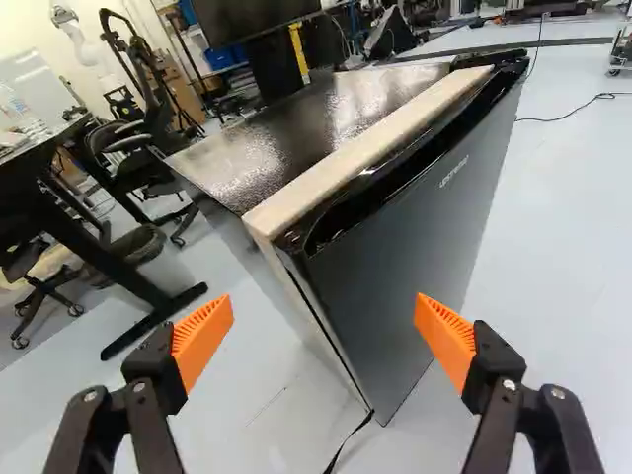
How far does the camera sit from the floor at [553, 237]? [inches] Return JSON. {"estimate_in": 39.8}
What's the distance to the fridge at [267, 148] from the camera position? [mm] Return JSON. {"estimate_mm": 324}
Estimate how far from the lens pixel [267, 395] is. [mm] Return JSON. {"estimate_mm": 850}
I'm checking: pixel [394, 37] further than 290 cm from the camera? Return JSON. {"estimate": true}
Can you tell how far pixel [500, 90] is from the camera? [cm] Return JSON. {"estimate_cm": 31.7}
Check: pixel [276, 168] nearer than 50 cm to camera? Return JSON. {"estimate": true}
